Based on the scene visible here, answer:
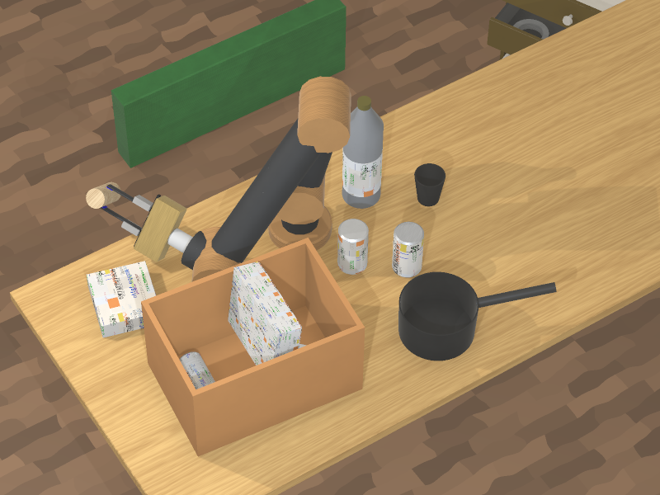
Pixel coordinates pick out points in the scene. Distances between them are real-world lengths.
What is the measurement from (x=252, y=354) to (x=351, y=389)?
0.739 feet

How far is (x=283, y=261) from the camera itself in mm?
4038

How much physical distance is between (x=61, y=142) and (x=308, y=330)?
1706 millimetres

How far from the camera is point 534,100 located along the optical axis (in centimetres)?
458.9

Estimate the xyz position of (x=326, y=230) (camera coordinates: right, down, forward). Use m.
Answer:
(-0.008, -0.038, 4.289)

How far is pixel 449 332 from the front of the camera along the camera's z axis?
4156mm

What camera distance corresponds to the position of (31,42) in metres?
5.870

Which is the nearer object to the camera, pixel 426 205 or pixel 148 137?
pixel 426 205

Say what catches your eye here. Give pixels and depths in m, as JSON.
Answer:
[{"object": "box", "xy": [120, 297], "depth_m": 4.158}, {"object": "cylinder", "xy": [101, 195], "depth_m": 4.210}]

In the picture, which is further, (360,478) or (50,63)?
(50,63)

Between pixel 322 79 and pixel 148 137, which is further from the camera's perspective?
pixel 148 137

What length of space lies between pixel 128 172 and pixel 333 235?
1.368m

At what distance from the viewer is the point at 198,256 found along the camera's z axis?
4.168 meters

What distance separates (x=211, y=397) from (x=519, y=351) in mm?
715

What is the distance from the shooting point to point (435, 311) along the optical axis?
13.748 feet

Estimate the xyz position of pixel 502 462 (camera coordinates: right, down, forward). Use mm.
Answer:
(444, 552, 4946)

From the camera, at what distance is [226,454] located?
3963 millimetres

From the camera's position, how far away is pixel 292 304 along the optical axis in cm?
417.2
